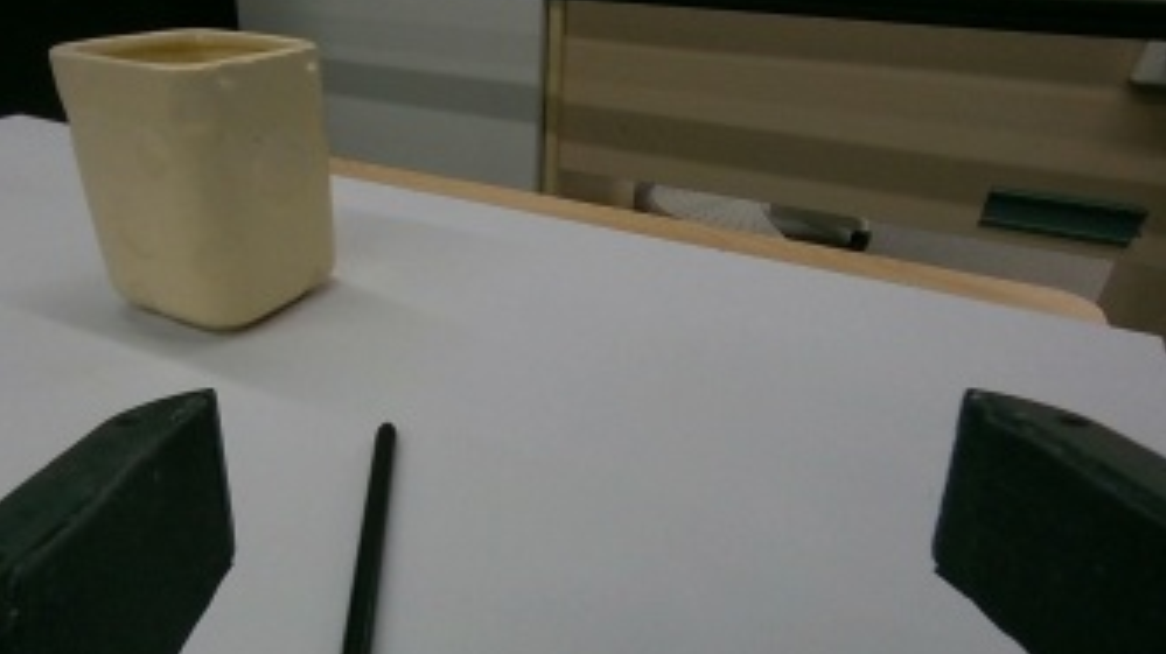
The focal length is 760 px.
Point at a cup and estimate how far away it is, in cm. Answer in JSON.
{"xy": [190, 103], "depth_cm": 26.9}
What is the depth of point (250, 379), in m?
0.294
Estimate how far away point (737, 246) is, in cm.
48.1
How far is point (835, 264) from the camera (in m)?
0.461
